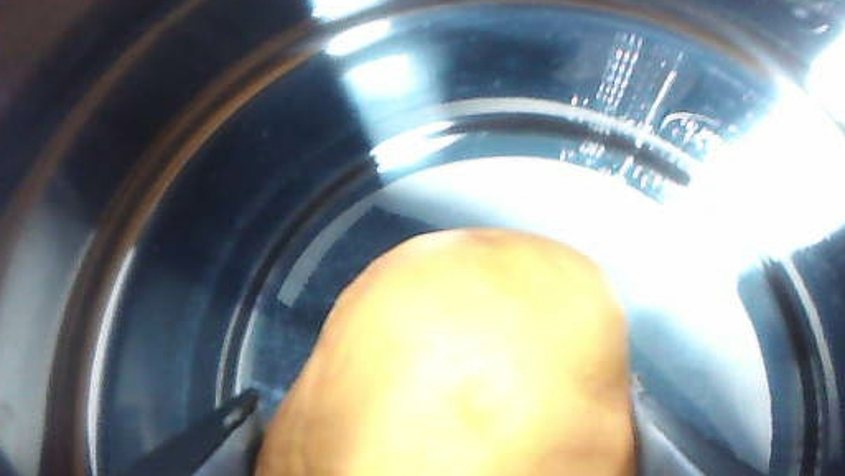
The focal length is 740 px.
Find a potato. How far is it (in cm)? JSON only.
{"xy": [445, 432], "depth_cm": 10.3}
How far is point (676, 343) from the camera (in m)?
0.188
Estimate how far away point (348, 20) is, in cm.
15.9
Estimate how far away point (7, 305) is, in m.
0.130
